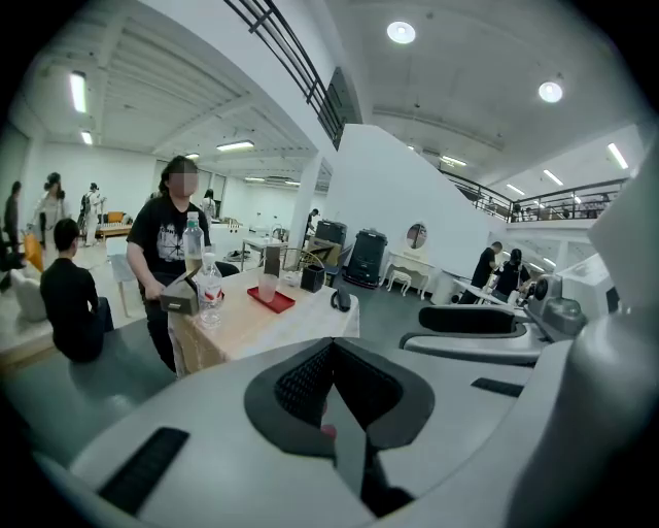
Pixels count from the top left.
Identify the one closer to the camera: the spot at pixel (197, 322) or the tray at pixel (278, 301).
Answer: The spot at pixel (197, 322)
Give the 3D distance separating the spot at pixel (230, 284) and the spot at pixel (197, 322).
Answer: About 0.3m
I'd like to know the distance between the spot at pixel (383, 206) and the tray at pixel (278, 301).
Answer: About 3.2m
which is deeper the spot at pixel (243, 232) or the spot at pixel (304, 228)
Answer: The spot at pixel (243, 232)
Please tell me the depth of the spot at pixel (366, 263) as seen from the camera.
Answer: About 2.8m
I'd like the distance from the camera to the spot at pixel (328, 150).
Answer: About 3.0m
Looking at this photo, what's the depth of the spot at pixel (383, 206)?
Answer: About 3.2m
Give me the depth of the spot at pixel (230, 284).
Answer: About 0.6m
